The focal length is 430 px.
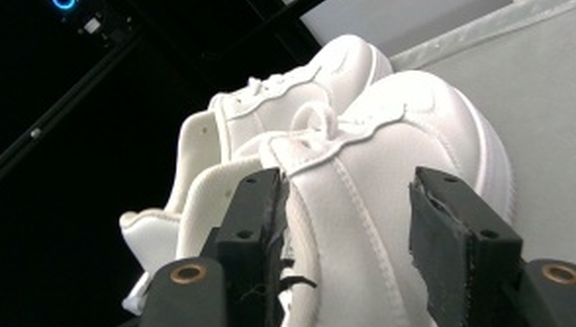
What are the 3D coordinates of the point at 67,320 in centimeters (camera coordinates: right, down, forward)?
(-56.5, 40.4, 110.2)

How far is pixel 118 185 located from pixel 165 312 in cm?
125.5

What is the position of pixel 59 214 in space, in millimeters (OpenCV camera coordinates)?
(-587, 132, 1119)

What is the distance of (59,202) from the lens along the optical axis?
3.682 feet

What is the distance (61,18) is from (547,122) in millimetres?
1304

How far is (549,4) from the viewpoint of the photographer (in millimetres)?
290

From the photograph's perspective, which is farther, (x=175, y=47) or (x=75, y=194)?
(x=175, y=47)

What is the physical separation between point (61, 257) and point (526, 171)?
3.835 ft

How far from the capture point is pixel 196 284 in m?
0.068

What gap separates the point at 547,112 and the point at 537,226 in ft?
0.250

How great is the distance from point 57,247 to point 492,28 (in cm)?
113.1

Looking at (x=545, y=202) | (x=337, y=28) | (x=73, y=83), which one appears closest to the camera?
(x=545, y=202)

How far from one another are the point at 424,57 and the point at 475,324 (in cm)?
31.5

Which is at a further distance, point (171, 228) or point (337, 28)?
point (337, 28)

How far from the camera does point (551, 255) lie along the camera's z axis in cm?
16.8

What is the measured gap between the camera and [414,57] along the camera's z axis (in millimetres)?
366

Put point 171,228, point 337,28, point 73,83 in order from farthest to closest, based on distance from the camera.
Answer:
point 337,28, point 73,83, point 171,228

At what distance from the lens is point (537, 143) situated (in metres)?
0.214

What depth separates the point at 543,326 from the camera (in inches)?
2.32

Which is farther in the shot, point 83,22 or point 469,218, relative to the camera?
point 83,22

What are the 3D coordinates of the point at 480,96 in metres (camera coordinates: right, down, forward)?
(0.127, -0.044, 0.274)

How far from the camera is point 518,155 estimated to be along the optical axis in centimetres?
21.7

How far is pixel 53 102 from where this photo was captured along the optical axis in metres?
1.162
